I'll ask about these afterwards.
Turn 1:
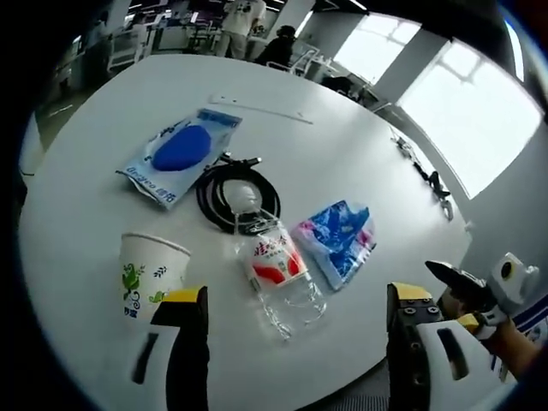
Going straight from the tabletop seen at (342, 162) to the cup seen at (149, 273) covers 44 cm.
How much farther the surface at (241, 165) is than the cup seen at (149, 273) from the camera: 15 cm.
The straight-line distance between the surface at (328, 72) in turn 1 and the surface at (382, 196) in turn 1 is 312 cm.
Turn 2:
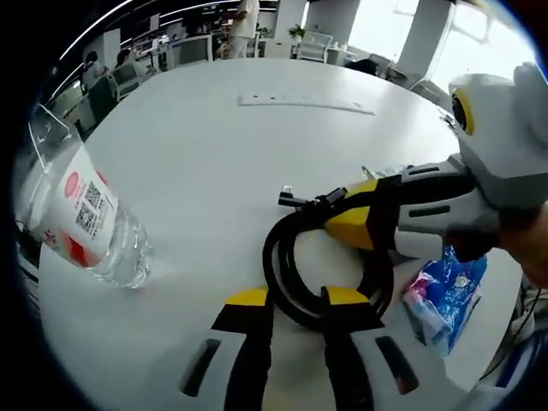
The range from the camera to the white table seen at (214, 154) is 20 cm.
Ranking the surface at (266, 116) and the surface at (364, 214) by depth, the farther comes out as the surface at (266, 116).
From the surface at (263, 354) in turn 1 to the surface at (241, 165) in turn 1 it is 25 cm.
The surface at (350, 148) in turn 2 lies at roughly 24 cm from the camera.
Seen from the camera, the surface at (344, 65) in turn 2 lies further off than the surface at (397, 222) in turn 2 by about 196 cm.
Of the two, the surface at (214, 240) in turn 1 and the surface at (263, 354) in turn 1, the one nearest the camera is the surface at (263, 354) in turn 1.
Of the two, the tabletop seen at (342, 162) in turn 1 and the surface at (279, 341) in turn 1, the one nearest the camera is the surface at (279, 341) in turn 1.
